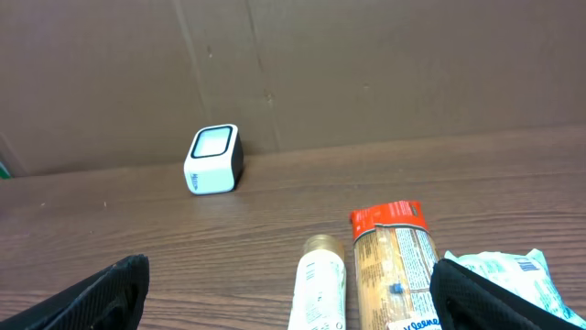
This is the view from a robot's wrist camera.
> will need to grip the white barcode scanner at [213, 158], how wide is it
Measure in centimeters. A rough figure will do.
11 centimeters
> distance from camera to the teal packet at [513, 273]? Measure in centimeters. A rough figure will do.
25 centimeters
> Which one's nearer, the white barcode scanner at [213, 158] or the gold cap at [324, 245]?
the gold cap
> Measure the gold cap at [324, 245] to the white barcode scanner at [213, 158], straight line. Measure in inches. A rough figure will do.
12 inches
